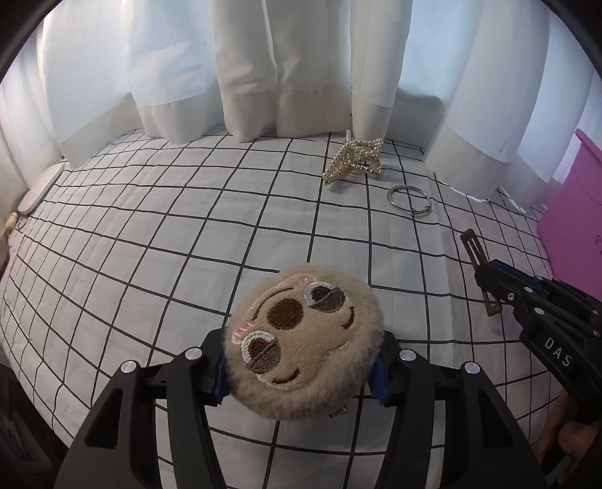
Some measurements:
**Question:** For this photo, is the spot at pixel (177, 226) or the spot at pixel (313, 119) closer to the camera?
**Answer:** The spot at pixel (177, 226)

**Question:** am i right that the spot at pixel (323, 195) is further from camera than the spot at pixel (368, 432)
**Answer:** Yes

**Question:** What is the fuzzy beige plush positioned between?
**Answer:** The two black gripper jaws.

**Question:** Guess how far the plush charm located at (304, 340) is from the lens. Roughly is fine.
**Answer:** 8 cm

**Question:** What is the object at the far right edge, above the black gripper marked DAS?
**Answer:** It is a pink plastic container, only partly in view.

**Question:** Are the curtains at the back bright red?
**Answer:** No, they are white.

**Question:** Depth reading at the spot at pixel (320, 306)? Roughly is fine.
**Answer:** 9 cm

